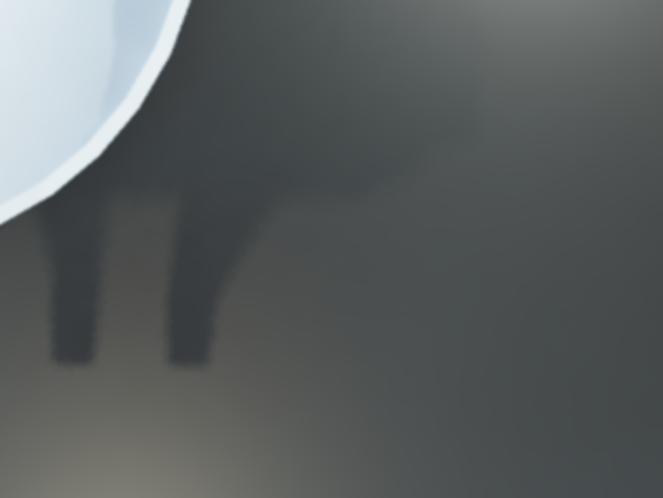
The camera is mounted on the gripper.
Q1. Depth to the surface at (218, 218), please. Round it.
A1. 29 centimetres, roughly.

Q2. Depth to the surface at (145, 409), please. Round it.
A2. 29 centimetres, roughly.

Q3. Depth to the surface at (268, 28), please. Round it.
A3. 28 centimetres, roughly.

Q4. Depth to the surface at (197, 245), please. Round it.
A4. 29 centimetres, roughly.

Q5. Distance of the surface at (218, 218) relative to the surface at (268, 28)? Round it.
A5. Just about 4 centimetres.

